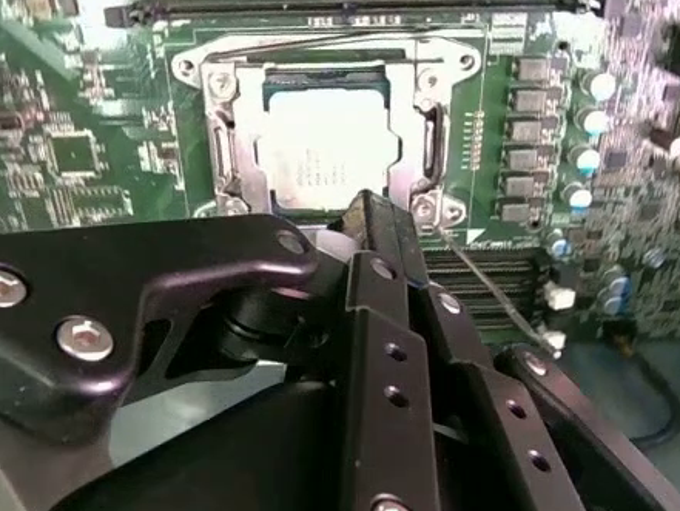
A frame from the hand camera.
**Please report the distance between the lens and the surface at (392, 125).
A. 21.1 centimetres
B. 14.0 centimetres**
A

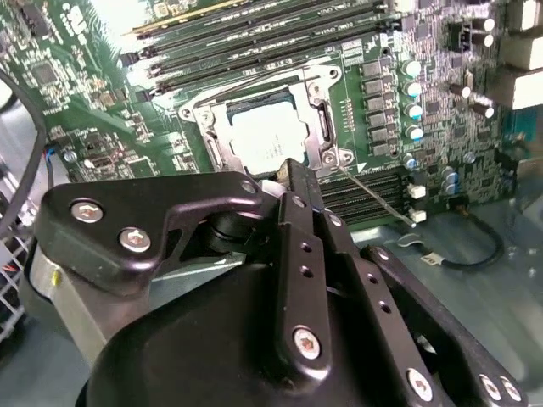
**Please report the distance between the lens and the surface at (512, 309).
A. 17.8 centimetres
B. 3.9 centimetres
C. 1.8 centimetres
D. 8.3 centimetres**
A

